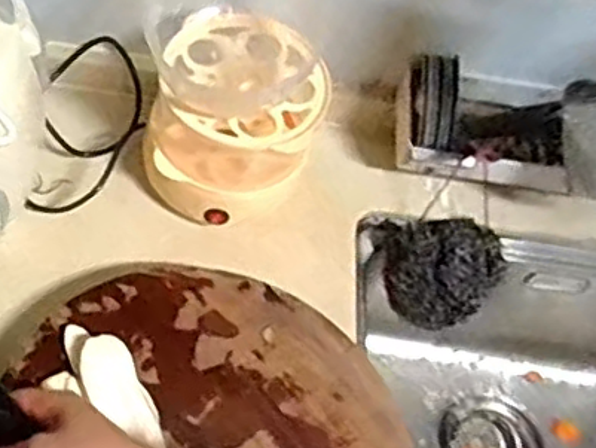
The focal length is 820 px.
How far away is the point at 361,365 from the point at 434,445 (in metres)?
0.291

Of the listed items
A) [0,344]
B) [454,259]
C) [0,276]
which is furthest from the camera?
[454,259]

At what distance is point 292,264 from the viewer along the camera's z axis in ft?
2.480

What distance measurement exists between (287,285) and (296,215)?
0.067 metres

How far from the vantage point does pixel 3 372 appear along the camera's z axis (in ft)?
1.947

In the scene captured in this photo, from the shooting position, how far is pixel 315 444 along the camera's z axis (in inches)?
24.99

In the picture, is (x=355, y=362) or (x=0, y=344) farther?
(x=355, y=362)

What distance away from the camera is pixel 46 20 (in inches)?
29.76

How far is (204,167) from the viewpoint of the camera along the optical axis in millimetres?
733

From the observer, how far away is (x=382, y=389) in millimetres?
670

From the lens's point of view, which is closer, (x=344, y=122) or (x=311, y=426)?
(x=311, y=426)

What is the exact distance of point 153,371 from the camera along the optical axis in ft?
2.061

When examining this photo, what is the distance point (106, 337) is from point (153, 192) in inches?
7.21

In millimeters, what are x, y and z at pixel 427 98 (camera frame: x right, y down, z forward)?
(104, -106, 766)

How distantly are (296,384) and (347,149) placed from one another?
260 millimetres

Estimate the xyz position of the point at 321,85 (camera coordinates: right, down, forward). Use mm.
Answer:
(15, -113, 712)

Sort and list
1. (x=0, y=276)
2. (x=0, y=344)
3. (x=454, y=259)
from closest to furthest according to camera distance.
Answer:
(x=0, y=344)
(x=0, y=276)
(x=454, y=259)

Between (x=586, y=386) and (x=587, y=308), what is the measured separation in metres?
0.089

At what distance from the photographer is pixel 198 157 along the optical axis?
0.730 metres

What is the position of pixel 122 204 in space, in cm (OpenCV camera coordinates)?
(-15.8, -1.8, 73.4)

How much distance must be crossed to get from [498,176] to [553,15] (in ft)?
0.451

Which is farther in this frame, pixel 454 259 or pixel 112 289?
pixel 454 259

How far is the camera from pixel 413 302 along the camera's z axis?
799 millimetres
